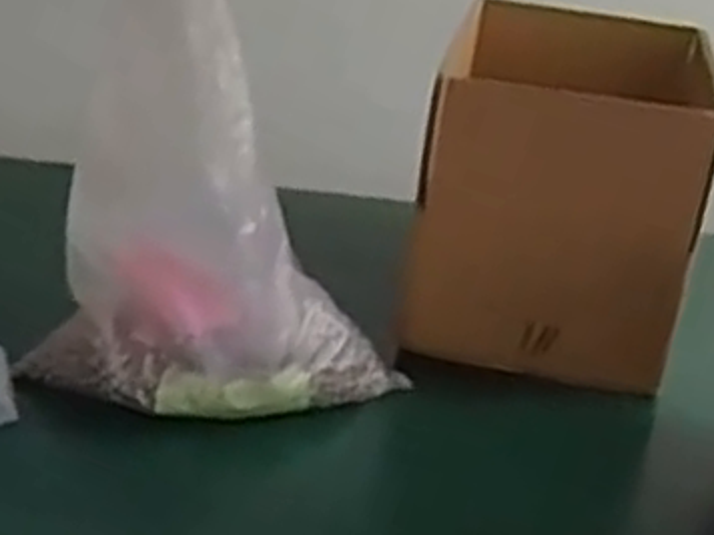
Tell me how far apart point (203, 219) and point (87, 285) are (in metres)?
0.112

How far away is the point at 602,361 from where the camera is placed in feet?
2.781

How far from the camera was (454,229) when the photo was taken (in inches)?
33.07

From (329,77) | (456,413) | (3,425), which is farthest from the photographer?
(329,77)

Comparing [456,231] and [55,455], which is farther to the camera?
[456,231]

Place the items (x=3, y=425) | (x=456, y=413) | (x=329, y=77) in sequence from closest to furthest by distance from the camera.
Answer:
(x=3, y=425) < (x=456, y=413) < (x=329, y=77)

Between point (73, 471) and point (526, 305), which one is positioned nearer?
point (73, 471)

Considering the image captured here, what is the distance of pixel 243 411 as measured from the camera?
776 mm

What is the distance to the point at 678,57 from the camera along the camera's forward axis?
1.003 m

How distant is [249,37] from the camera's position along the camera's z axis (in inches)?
78.32

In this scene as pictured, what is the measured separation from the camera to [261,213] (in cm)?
75.1

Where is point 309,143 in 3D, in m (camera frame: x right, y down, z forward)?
(-0.071, -0.185, 2.011)

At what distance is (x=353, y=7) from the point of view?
6.437ft

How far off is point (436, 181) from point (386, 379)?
0.412 feet

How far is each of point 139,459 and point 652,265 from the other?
0.329 m

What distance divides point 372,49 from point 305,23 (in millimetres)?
109

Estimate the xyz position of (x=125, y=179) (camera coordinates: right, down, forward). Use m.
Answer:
(-0.133, -0.051, 0.770)

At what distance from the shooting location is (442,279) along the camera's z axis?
0.850m

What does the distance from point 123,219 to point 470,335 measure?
0.766ft

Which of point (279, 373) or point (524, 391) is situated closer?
point (279, 373)

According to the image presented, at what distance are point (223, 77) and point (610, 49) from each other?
1.256 feet

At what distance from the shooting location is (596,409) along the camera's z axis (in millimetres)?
849

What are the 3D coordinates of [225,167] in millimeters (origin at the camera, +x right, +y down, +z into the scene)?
(-72, -55, 732)
